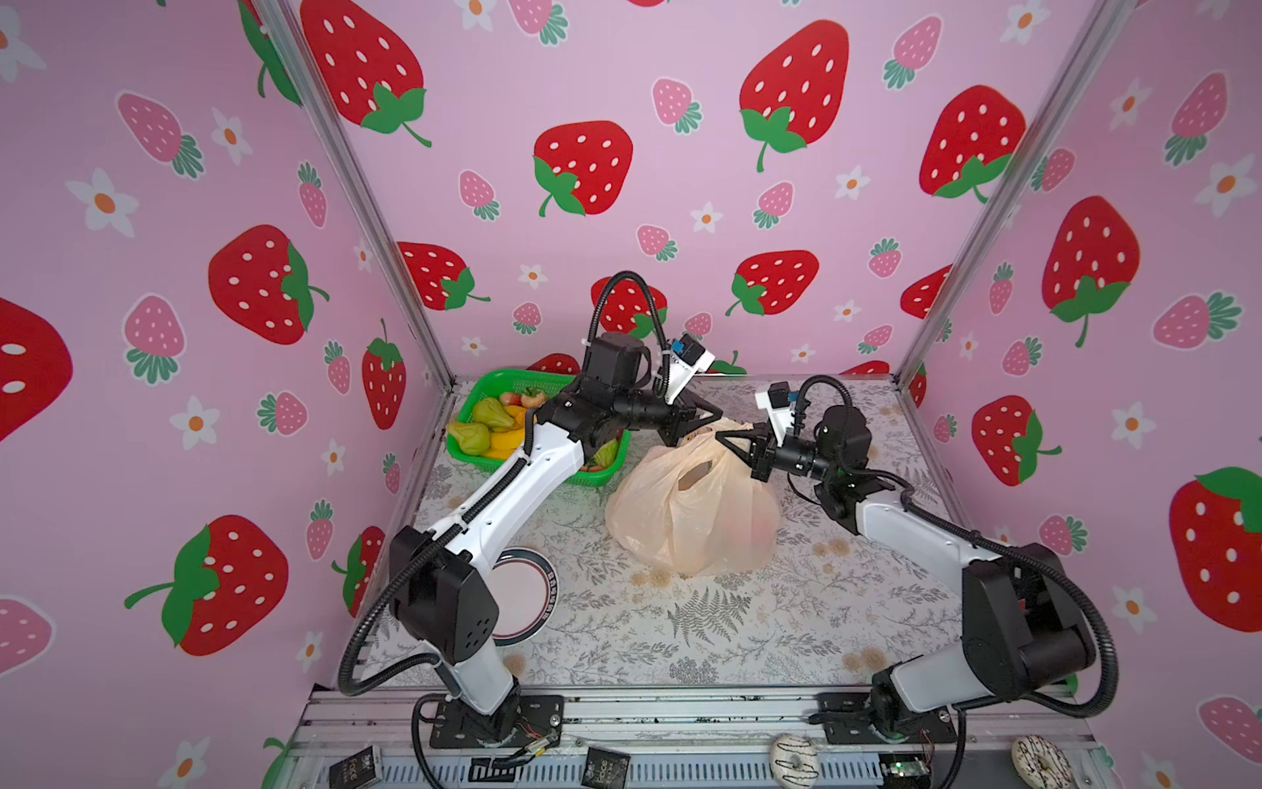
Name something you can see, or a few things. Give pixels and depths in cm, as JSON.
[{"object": "black square tag", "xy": [604, 768], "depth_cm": 69.6}, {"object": "aluminium base rail", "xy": [617, 738], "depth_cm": 74.3}]
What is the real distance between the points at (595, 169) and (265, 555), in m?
0.824
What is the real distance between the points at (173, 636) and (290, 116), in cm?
75.7
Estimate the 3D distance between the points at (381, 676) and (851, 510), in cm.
57.4
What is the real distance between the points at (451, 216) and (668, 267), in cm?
44.4
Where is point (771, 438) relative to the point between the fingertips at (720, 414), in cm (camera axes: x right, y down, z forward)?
7.9, 3.7, -0.2
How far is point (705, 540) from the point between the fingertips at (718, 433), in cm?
18.5
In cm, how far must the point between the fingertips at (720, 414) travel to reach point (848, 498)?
21.6
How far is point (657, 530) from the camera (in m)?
0.822
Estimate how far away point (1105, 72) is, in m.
0.734
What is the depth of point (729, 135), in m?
0.843
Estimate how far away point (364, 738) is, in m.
0.752
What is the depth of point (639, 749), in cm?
73.8
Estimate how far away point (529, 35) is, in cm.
73.6
